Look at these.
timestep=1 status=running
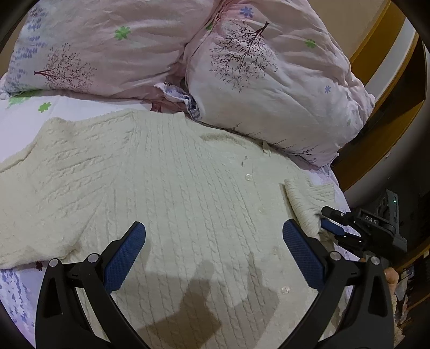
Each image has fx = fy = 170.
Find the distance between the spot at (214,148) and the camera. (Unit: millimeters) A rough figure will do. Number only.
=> 264
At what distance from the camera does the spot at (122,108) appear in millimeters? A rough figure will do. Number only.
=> 221
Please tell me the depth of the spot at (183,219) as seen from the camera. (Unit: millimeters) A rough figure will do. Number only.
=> 160
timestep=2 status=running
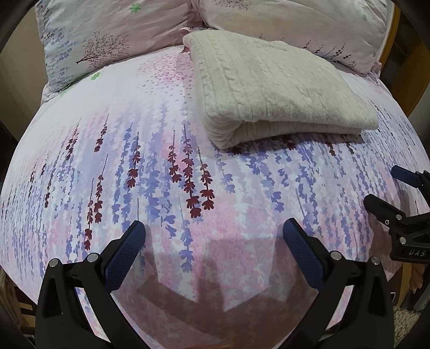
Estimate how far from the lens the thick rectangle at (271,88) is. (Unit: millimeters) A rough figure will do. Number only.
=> 104
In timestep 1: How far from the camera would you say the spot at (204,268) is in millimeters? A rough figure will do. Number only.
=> 137
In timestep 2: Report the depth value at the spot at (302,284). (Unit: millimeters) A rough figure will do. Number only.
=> 82
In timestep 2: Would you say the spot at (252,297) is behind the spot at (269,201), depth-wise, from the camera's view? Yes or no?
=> No.
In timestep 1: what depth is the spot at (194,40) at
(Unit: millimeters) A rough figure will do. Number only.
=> 220
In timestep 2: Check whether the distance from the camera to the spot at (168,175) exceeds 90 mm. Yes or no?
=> Yes.
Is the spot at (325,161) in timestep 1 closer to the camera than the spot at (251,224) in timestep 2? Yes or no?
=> No.
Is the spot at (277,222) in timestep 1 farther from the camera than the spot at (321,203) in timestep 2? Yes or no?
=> Yes.
